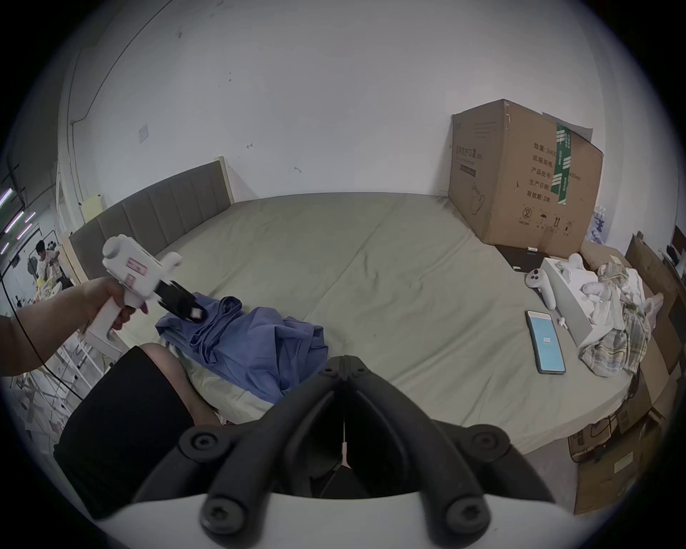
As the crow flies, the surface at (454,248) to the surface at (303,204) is 31 inches.
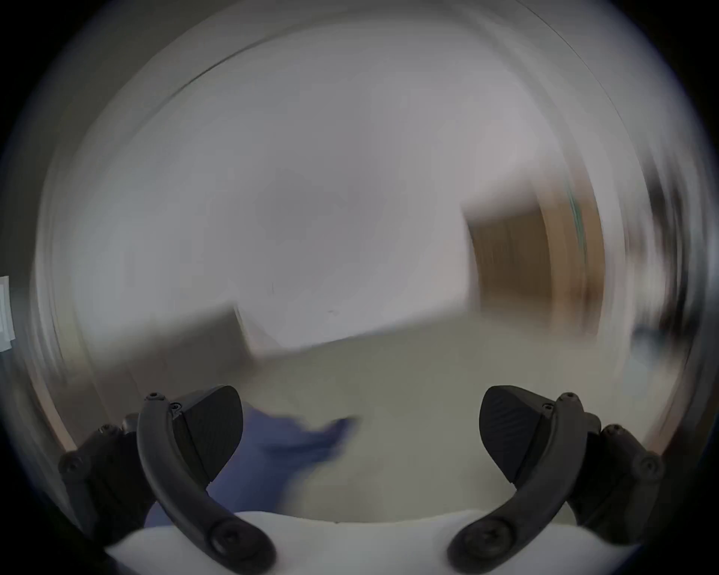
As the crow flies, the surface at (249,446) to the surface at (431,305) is 46 inches.
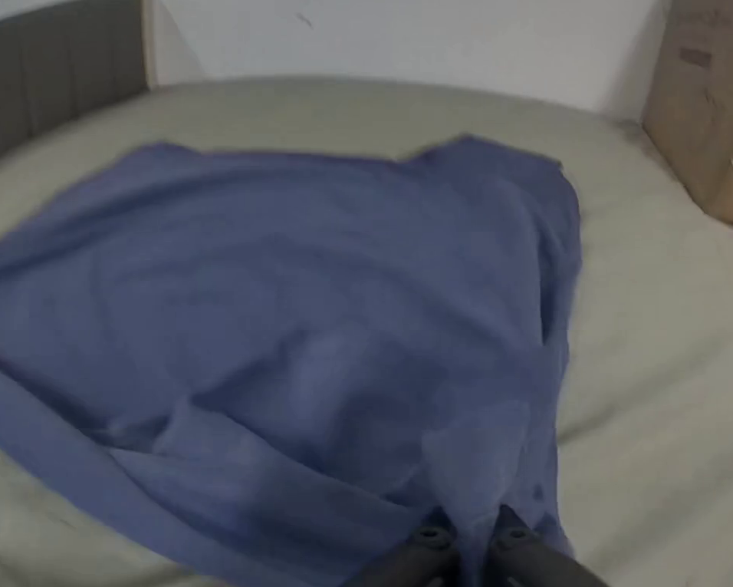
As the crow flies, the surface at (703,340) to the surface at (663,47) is 36 inches.
